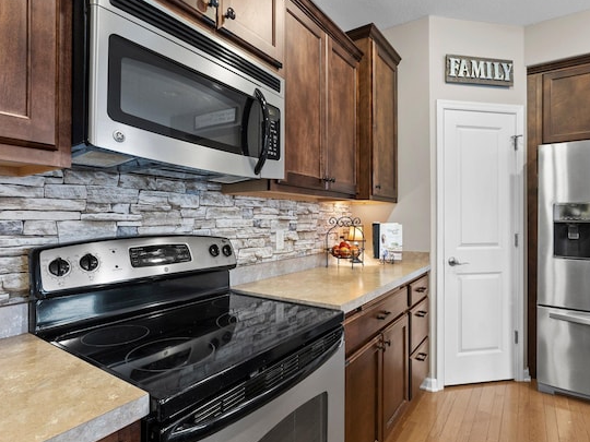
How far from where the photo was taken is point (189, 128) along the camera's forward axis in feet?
3.72

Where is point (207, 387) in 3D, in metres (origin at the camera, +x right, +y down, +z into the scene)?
(-0.19, 0.36, 0.79)

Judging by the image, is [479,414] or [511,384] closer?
[479,414]

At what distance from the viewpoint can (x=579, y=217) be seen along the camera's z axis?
2.44m

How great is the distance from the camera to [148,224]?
4.64ft

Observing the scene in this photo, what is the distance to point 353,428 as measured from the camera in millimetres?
1522

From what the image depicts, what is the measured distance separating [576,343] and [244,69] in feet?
9.01

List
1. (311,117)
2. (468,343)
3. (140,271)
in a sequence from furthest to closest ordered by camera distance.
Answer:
(468,343)
(311,117)
(140,271)

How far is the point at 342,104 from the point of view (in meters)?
2.22

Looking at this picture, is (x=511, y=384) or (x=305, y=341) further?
(x=511, y=384)

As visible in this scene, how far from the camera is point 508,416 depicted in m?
2.29

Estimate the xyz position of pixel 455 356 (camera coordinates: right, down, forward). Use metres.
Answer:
(1.19, 1.01, 2.71)

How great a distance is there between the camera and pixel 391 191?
2.73 m

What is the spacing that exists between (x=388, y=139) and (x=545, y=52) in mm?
1396

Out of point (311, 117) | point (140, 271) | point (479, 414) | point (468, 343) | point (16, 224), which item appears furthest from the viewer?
point (468, 343)

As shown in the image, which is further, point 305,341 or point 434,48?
point 434,48

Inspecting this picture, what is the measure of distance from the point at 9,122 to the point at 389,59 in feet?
8.29

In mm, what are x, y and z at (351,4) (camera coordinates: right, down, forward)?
(394, -1512, 2537)

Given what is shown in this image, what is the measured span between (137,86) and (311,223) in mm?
1622

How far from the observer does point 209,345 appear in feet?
3.30

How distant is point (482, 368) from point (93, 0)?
3131mm

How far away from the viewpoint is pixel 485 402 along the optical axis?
2.47m

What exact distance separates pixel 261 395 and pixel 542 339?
2.53m
